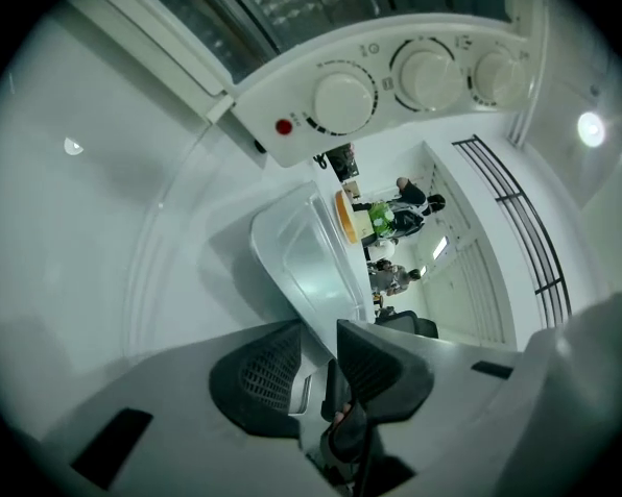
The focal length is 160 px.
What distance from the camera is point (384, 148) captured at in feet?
8.472

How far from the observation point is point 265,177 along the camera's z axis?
14.6cm

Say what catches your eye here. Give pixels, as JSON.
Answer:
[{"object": "tray", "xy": [307, 257]}]

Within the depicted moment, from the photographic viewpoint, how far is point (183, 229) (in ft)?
0.225

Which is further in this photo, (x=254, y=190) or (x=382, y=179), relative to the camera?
(x=382, y=179)

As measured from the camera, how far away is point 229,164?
0.105 meters

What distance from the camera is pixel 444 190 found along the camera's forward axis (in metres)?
2.671

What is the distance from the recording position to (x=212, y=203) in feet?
0.286

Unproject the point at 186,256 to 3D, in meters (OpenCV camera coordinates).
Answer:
(-0.063, 0.004, 0.068)

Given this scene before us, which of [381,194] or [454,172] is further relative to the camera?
[381,194]

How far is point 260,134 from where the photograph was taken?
0.105 metres

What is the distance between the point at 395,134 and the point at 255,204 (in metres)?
3.387

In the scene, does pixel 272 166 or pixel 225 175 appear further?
pixel 272 166

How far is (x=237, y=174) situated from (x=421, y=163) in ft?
13.437

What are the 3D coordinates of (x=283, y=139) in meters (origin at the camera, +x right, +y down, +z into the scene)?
(-0.022, -0.087, 0.110)

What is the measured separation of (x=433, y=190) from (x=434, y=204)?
2869 millimetres

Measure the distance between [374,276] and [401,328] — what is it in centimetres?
109.2

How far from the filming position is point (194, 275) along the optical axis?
2.75 inches
